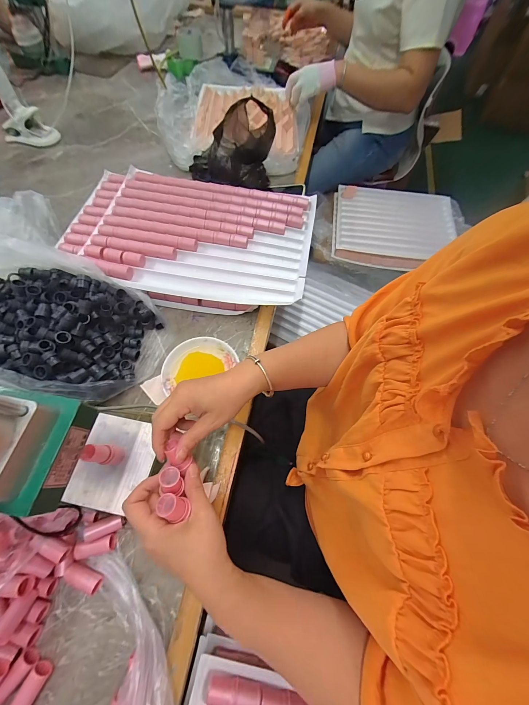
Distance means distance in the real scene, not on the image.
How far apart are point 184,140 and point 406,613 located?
0.934 m

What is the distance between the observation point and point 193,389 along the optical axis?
0.955 ft

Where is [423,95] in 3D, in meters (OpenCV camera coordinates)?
(0.477, -0.772, 0.793)

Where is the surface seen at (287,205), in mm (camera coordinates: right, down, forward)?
(51, -328, 587)

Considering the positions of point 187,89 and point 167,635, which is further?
point 187,89

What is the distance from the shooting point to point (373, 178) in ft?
3.569

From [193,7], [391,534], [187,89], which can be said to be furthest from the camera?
[193,7]

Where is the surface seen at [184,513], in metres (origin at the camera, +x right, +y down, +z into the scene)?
(-0.082, 0.166, 0.272)

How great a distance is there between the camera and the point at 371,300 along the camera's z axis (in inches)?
13.78

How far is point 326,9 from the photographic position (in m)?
1.040

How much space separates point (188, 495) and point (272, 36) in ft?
5.634

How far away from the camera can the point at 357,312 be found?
363mm

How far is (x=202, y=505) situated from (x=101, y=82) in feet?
4.454

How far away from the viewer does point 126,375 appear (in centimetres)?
46.5

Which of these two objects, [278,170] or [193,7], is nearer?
[278,170]

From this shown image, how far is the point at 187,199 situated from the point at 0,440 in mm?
561

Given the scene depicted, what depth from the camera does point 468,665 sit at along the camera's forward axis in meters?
0.143

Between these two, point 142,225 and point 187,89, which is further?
point 187,89

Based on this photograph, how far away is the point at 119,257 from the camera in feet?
1.677

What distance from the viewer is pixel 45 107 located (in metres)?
0.884

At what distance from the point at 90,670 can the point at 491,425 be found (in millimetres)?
515

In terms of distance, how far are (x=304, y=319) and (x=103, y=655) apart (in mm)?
822

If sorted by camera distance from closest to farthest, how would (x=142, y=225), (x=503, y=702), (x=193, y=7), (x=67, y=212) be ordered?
(x=503, y=702)
(x=142, y=225)
(x=67, y=212)
(x=193, y=7)
